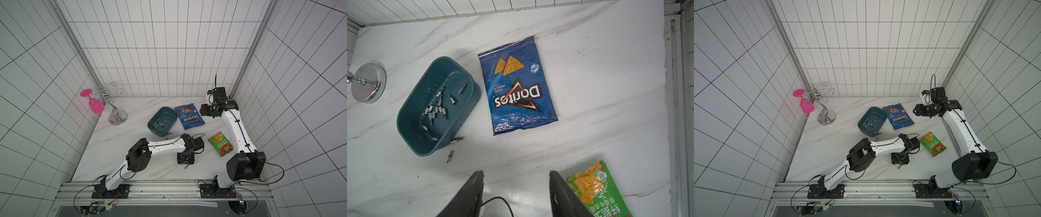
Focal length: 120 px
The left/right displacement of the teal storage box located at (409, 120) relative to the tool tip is 33.0 cm to the left.
